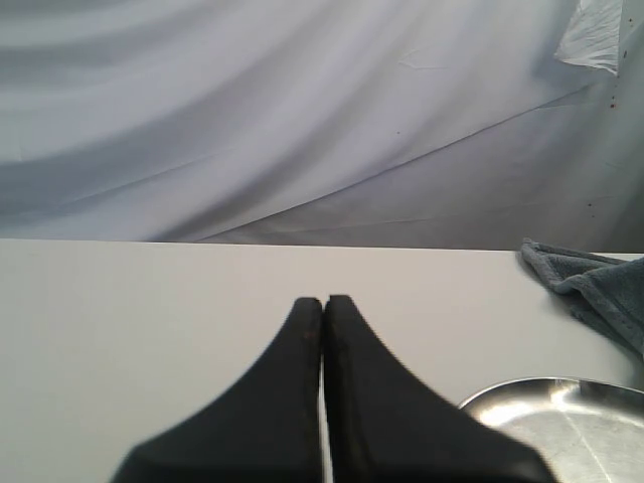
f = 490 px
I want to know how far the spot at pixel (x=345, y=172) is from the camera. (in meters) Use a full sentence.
The depth of the spot at pixel (x=345, y=172) is 0.745 meters.
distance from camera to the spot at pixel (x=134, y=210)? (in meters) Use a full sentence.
The camera sees the spot at pixel (x=134, y=210) at a depth of 0.739 meters.
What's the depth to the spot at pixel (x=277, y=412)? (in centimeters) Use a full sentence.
The distance between the lens and the spot at pixel (x=277, y=412) is 6.8 centimeters.
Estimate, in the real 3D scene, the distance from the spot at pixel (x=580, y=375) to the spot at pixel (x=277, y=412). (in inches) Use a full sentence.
The vector from the spot at pixel (x=580, y=375) to the spot at pixel (x=277, y=412) has a length of 10.6 inches.
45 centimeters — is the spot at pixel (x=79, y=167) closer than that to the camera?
no
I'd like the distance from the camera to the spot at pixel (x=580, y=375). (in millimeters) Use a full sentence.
The spot at pixel (x=580, y=375) lies at roughly 281 millimeters from the camera.
